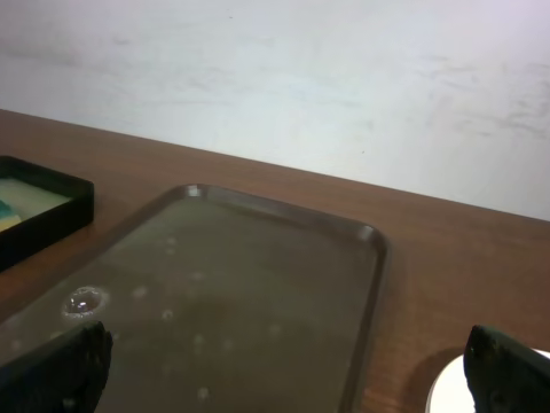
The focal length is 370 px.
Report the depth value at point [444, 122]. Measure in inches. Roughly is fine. 21 in.
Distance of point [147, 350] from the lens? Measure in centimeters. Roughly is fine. 30 cm.
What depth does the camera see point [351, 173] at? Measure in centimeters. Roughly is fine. 62 cm.
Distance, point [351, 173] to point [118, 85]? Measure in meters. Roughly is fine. 0.47 m.
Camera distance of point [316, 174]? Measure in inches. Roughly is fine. 25 in.
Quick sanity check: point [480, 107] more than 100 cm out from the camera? No.
